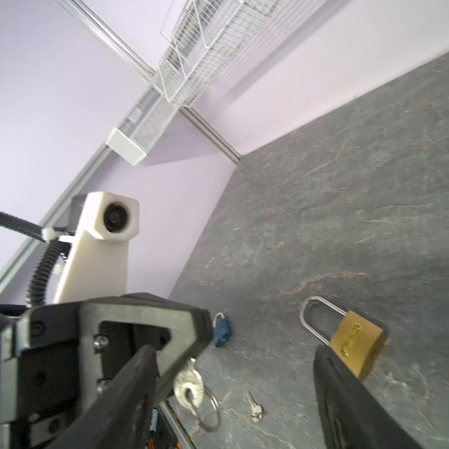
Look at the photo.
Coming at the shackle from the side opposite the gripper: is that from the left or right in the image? right
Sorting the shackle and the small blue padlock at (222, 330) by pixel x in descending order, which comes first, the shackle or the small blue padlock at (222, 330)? the shackle
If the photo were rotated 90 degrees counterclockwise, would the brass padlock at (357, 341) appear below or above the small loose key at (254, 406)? above
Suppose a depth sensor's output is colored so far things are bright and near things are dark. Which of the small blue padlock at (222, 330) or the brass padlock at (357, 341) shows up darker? the brass padlock
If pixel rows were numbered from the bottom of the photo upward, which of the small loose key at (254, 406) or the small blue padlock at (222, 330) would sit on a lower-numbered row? the small loose key
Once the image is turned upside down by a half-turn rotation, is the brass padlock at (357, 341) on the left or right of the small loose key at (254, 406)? left
